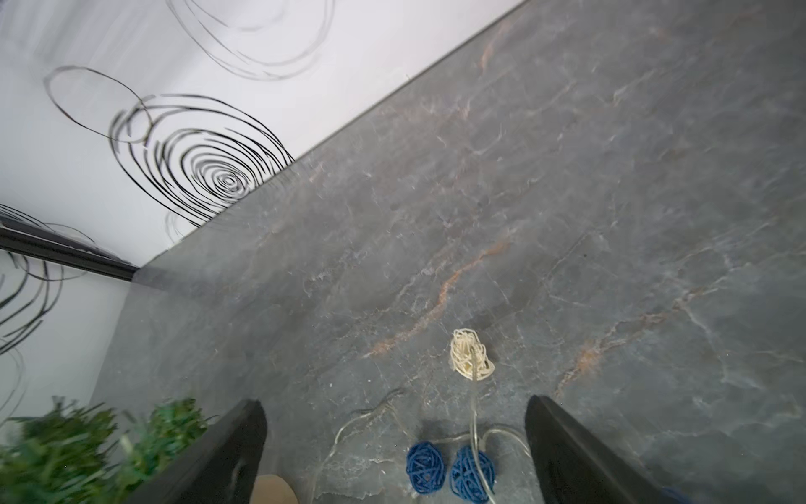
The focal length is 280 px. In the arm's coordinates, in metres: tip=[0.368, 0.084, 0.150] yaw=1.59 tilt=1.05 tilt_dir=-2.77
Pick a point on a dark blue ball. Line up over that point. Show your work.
Dark blue ball: pixel (423, 459)
Spot straight below the gripper: (498, 412)
Gap right in the picture ≈ -0.051 m
Gap up in the picture ≈ -0.028 m
Picture right, in the arm's axes = (cos(yaw), sin(yaw)) = (cos(1.59), sin(1.59)) = (-0.019, 1.000)
Picture up, in the arm's axes = (-sin(yaw), cos(yaw)) = (-1.000, -0.019)
Move = gap right × picture right + gap up × picture up = -0.051 × (-0.019, 1.000) + (-0.028) × (-1.000, -0.019) = (0.029, -0.050) m
New position = tip + move = (0.368, 0.084) + (0.029, -0.050) = (0.397, 0.034) m
Length of the move = √(0.029² + (-0.050)²) = 0.058 m
Already lined up (within 0.02 m)? 0.058 ≥ 0.02, so no
